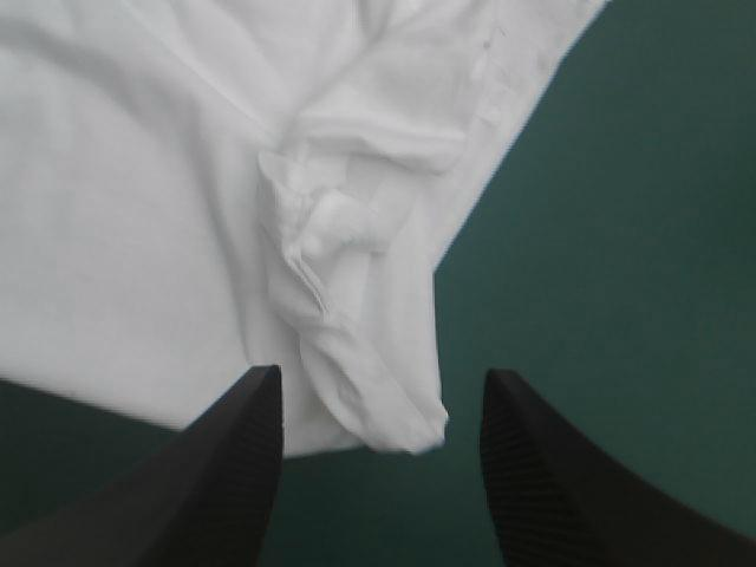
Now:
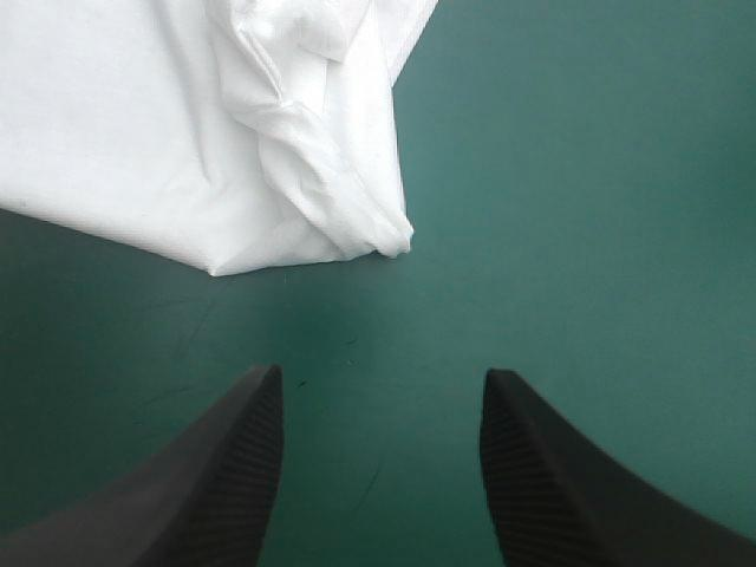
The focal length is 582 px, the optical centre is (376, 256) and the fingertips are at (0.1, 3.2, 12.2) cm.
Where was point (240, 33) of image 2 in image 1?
[290, 260]
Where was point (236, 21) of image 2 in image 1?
[287, 247]
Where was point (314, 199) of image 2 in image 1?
[351, 408]
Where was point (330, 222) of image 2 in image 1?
[366, 431]
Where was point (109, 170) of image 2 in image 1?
[156, 359]
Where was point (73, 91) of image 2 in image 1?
[126, 280]
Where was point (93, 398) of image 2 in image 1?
out of view
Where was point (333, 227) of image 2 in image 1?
[369, 435]
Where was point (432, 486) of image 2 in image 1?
out of view
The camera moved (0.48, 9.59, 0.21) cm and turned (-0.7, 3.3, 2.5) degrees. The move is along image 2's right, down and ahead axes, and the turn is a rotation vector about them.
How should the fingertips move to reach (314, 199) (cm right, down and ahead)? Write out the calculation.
Same point in image 1: (351, 408)
Lens distortion: small
Corrected for the turn = (351, 408) rotated by (0.7, -3.3, -2.5) degrees = (324, 403)
Disparity in y = 403 - 199 = 204 px
Pixels from centre = 403 - 256 = 147 px
Depth = (focal length × move down - pixels from centre × move ahead) / disparity = (582 × 9.59 - 147 × 0.21) / 204 = (5581.38 - 30.87) / 204 = 5550.51 / 204 = 27.2 cm
Right of the camera = (x - centre x) × depth / focal length = (314 - 376) × 27.2 / 582 = -2.9 cm
Down from the camera = (y - centre y) × depth / focal length = (199 - 256) × 27.2 / 582 = -2.7 cm
Offset = (right, down, depth) - fingertips = (-2.9, -2.7, 27.2) - (0.1, 3.2, 12.2) = (-3.0, -5.9, 15.0) cm
Between the fingers? no
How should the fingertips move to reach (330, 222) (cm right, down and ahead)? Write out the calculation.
Same point in image 1: (366, 431)
Lens distortion: small
Corrected for the turn = (366, 431) rotated by (0.7, -3.3, -2.5) degrees = (340, 425)
Disparity in y = 425 - 222 = 203 px
Pixels from centre = 425 - 256 = 169 px
Depth = (focal length × move down - pixels from centre × move ahead) / disparity = (582 × 9.59 - 169 × 0.21) / 203 = (5581.38 - 35.49) / 203 = 5545.89 / 203 = 27.3 cm
Right of the camera = (x - centre x) × depth / focal length = (330 - 376) × 27.3 / 582 = -2.2 cm
Down from the camera = (y - centre y) × depth / focal length = (222 - 256) × 27.3 / 582 = -1.6 cm
Offset = (right, down, depth) - fingertips = (-2.2, -1.6, 27.3) - (0.1, 3.2, 12.2) = (-2.3, -4.8, 15.1) cm
Between the fingers? no
